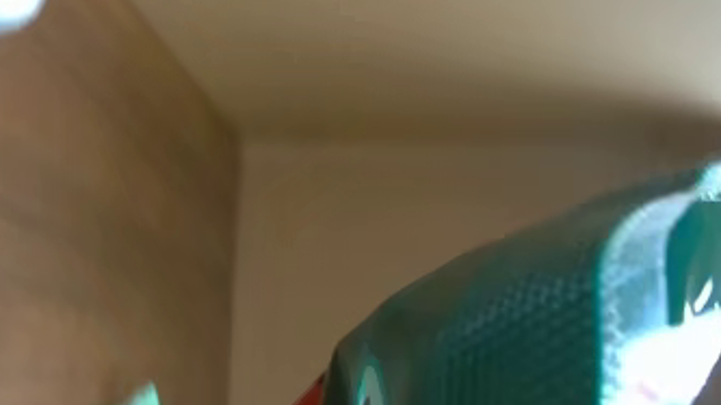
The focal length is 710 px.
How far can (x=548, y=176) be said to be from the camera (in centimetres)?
102.4

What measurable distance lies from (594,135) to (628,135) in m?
0.050

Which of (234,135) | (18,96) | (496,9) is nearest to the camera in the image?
(18,96)

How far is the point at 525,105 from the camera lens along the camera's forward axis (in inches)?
36.03

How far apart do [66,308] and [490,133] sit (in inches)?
26.06

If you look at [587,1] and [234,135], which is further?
[234,135]

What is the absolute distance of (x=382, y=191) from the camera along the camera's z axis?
104.7cm

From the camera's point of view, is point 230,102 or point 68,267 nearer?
point 68,267

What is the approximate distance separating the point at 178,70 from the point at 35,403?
1.346 feet

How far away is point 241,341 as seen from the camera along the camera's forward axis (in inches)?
39.78

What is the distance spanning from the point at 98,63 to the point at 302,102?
0.352 m

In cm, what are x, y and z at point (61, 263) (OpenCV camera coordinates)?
(-22.5, 4.6, 52.9)

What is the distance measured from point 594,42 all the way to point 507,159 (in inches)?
12.35

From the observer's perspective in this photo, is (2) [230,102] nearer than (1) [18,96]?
No

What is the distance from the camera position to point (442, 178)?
3.416 ft

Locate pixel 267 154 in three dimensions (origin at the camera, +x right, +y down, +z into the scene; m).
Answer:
(-0.142, -0.072, 1.076)

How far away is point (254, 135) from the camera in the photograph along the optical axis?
3.408ft

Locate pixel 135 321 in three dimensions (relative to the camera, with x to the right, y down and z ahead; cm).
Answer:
(-21.4, 11.3, 66.8)

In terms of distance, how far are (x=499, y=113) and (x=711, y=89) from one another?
0.264 metres

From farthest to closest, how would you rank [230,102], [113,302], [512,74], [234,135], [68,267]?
[234,135] → [230,102] → [512,74] → [113,302] → [68,267]

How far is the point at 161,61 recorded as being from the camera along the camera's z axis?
0.730m

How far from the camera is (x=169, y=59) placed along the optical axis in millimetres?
759

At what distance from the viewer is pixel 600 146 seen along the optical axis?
1.029 m
